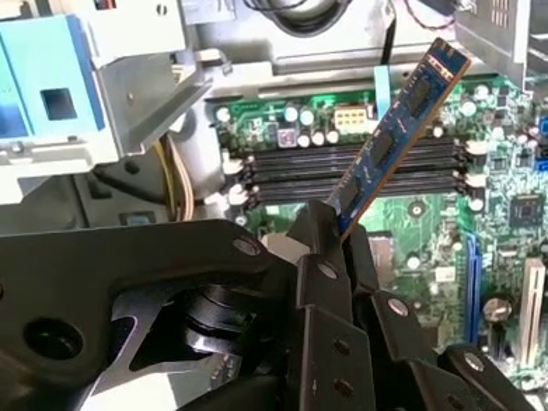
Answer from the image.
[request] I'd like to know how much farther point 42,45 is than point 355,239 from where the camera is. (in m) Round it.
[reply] 0.05 meters.
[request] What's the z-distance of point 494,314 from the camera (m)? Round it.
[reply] 0.38 meters.
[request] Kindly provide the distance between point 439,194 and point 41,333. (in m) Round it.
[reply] 0.32 meters.
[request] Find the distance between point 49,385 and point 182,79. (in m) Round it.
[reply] 0.26 meters.
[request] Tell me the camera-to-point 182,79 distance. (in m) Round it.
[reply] 0.31 meters.
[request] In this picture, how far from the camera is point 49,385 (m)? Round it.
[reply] 0.07 meters.
